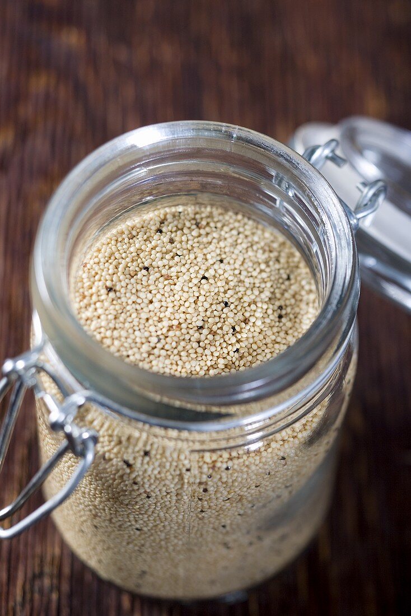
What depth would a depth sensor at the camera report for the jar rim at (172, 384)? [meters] 0.201 metres
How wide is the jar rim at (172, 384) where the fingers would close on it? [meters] 0.065 metres
